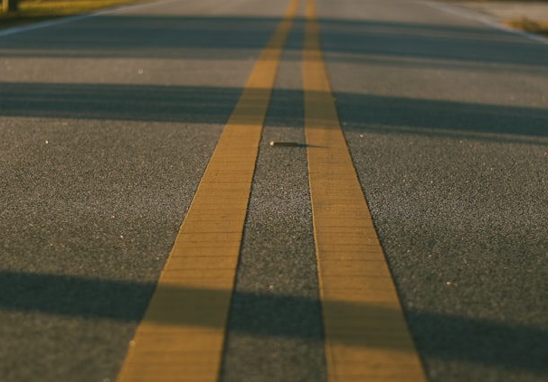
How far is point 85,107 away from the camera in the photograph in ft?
26.8

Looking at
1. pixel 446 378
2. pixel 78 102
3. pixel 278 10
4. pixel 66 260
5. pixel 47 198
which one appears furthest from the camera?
pixel 278 10

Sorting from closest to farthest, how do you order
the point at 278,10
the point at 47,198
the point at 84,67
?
the point at 47,198, the point at 84,67, the point at 278,10

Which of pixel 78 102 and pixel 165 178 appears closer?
pixel 165 178

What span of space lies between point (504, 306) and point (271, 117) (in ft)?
14.0

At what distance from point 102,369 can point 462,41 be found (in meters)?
14.1

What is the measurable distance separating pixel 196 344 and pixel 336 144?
11.8 ft

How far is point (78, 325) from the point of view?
3.31 meters

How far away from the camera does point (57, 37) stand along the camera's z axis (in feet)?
51.0

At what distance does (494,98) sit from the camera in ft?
30.4

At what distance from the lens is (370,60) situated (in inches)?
497

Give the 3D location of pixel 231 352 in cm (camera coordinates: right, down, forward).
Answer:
(-11, 41, 307)

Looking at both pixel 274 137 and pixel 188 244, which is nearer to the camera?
pixel 188 244

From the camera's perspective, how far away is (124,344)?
3.15m

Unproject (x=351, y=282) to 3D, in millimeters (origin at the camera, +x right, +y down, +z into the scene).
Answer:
(238, 282, 3763)

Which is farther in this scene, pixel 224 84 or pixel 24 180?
pixel 224 84

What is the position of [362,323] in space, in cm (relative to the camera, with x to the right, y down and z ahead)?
(24, 36, 333)

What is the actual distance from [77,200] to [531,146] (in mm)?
2863

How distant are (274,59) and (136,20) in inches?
349

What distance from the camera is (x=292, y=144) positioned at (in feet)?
21.5

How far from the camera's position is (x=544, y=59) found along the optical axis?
13562 mm

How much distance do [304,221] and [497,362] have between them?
1.64 meters

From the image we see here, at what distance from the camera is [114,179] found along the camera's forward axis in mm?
5526
